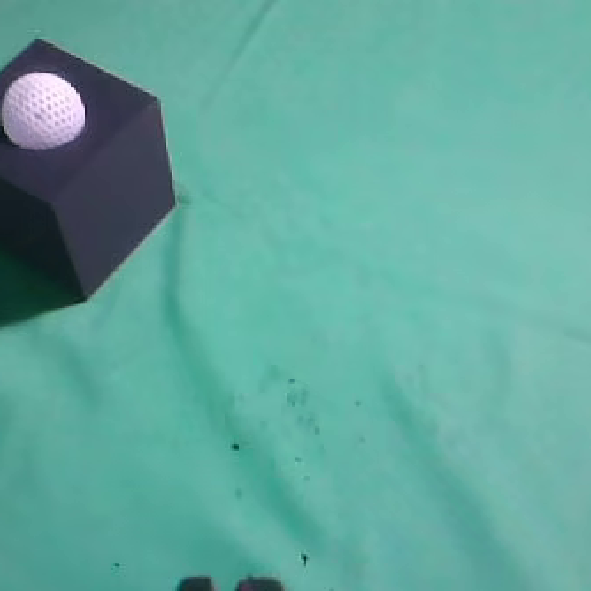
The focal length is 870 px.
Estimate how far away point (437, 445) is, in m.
0.426
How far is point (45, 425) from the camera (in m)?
0.441
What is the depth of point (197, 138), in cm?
53.4
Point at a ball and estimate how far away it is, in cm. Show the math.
Position in the image: (43, 110)
Opposite edges: (0, 111), (84, 111)
Span in the image = 84 - 0 = 84 px
Physical span: about 3.9 cm
Depth = focal length * physical span / span in the image = 870 * 3.9 / 84 = 40.4 cm
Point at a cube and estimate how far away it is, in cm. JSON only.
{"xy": [82, 191], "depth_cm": 41.7}
